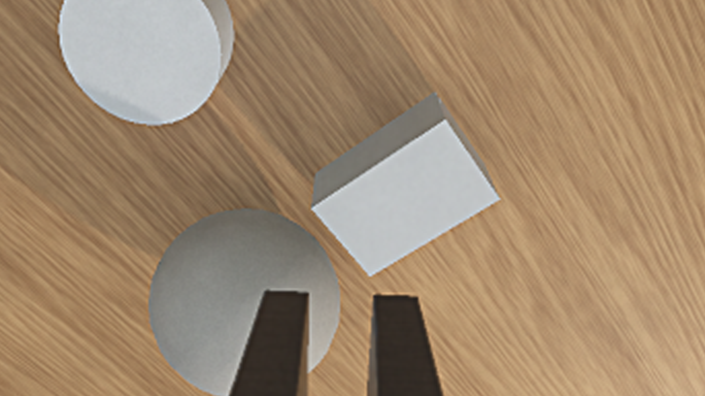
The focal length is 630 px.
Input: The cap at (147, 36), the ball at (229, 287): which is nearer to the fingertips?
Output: the ball
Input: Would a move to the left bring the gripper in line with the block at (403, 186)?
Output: no
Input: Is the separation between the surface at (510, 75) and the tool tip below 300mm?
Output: yes
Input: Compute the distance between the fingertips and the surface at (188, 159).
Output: around 139mm
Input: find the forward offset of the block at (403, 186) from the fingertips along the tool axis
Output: around 98mm
